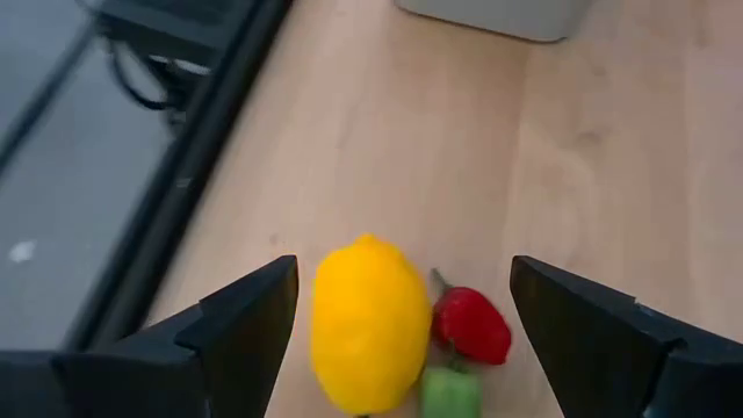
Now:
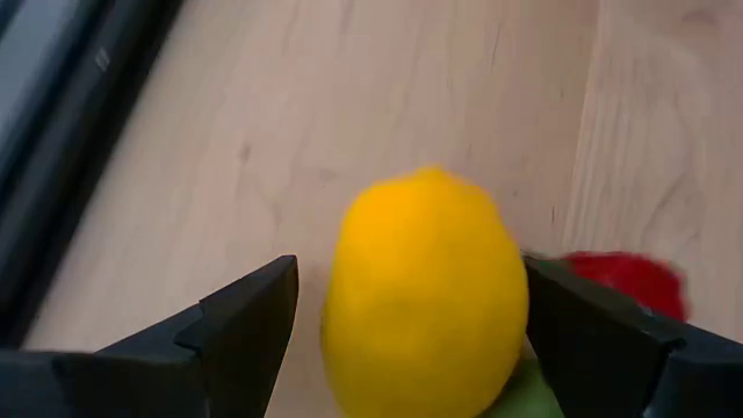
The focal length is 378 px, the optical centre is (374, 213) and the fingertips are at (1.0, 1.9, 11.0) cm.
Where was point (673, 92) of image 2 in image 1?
[572, 188]
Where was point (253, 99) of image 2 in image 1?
[280, 201]
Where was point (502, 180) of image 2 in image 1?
[449, 253]
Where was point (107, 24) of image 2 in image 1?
[185, 163]
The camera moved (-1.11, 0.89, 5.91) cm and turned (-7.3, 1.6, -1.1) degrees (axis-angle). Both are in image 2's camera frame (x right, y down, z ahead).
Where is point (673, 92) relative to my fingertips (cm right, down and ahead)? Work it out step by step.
Same point in image 1: (572, 188)
Lens distortion: small
Without the rotation = (572, 188) rotated by (7.3, -1.6, 1.1) degrees = (563, 143)
Parallax in x = 563 − 673 = -110 px
Pixels from centre = 563 − 374 = 189 px
Depth = (focal length × move right − pixels from centre × move ahead) ÷ parallax = (378 × (-1.11) − 189 × 5.91) ÷ (-110) = (-419.58 − 1116.99) ÷ (-110) = -1536.57 ÷ (-110) = 14.0 cm
Right of the camera ≈ 11.3 cm
Down from the camera ≈ -4.6 cm
Offset = (right, down, depth) − fingertips = (11.3, -4.6, 14.0) − (1.0, 1.9, 11.0) = (10.3, -6.5, 3.0) cm
Between the fingers? no
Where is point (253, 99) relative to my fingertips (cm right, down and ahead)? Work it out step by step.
Same point in image 1: (280, 201)
Lens distortion: small
Without the rotation = (280, 201) rotated by (7.3, -1.6, 1.1) degrees = (268, 150)
Parallax in y = 150 − 99 = 51 px
Pixels from centre = 150 − 213 = -63 px
Depth = (focal length × move down − pixels from centre × move ahead) ÷ parallax = (378 × 0.89 − (-63) × 5.91) ÷ 51 = (336.42 − (-372.33)) ÷ 51 = 708.75 ÷ 51 = 13.9 cm
Right of the camera = (x − centre x) × depth ÷ focal length = (253 − 374) × 13.9 ÷ 378 = -4.4 cm
Down from the camera = (y − centre y) × depth ÷ focal length = (99 − 213) × 13.9 ÷ 378 = -4.2 cm
Offset = (right, down, depth) − fingertips = (-4.4, -4.2, 13.9) − (1.0, 1.9, 11.0) = (-5.4, -6.1, 2.9) cm
Between the fingers? no
